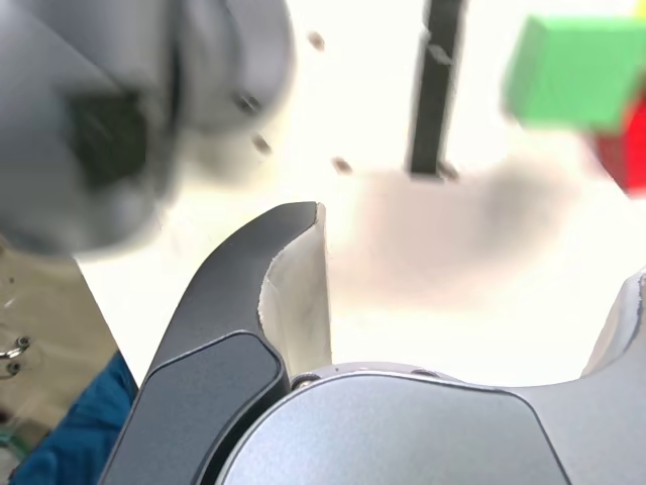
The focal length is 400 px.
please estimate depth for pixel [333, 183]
Pixel [333, 183] sits about 0.252 m away.
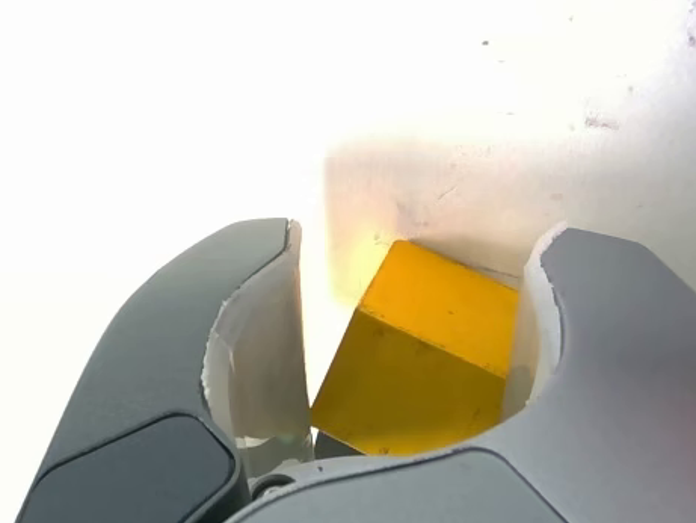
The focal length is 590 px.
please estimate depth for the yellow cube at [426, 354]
The yellow cube at [426, 354] sits about 0.124 m away.
